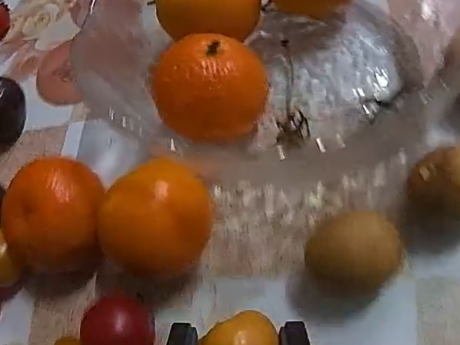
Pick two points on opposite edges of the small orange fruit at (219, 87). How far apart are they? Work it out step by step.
True size: about 3.6 cm
Edges: (151, 87), (268, 87)
Apparent size = 268 - 151 = 117 px
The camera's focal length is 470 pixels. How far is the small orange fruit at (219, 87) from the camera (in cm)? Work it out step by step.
Depth = focal length * true size / apparent size = 470 * 3.6 / 117 = 14.5 cm
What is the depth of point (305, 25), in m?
0.170
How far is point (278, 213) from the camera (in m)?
0.151
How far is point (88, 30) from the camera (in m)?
0.136
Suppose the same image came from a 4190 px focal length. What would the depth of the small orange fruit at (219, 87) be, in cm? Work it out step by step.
Depth = focal length * true size / apparent size = 4190 * 3.6 / 117 = 128.9 cm
